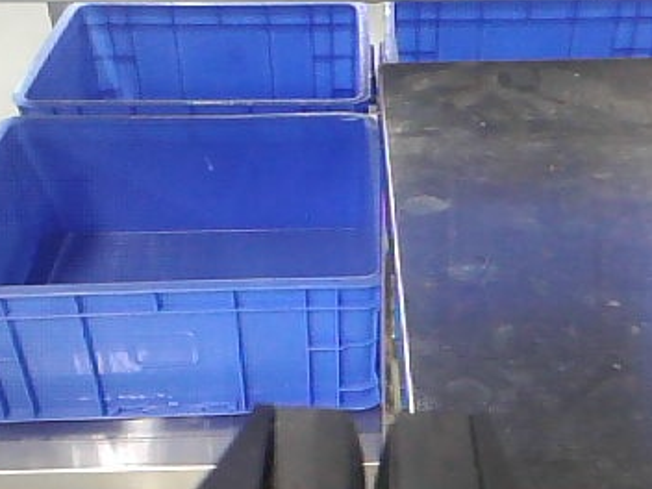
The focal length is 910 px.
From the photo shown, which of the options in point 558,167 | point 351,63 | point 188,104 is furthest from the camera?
point 351,63

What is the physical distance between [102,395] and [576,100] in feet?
1.788

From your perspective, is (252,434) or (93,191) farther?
(93,191)

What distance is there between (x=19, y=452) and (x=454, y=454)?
839 millimetres

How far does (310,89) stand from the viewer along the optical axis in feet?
4.603

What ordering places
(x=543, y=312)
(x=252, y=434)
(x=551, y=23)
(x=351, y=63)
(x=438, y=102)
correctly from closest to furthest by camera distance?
(x=252, y=434), (x=543, y=312), (x=438, y=102), (x=551, y=23), (x=351, y=63)

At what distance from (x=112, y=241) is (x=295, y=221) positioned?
22.9 centimetres

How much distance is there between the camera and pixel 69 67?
127.4cm

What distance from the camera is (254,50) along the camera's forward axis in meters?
1.375

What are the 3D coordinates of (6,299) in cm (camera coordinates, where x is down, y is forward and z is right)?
(4.8, 80.7, -27.9)

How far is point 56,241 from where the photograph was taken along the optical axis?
1.132m

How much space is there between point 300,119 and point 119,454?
1.408 ft

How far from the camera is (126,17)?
1353 mm

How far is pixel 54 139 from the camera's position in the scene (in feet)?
3.530

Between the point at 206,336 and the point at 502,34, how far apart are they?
668 millimetres

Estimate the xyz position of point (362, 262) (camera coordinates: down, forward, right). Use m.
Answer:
(0.021, 1.102, 0.043)

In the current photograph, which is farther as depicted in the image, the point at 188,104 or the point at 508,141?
the point at 188,104

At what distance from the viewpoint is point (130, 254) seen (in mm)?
1123

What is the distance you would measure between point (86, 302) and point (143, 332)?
5.9cm

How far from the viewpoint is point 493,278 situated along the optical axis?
0.422m

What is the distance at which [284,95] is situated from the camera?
1411mm

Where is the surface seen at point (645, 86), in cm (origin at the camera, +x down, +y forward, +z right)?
(-9.9, 57.2, 19.9)

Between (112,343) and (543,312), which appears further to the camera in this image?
(112,343)
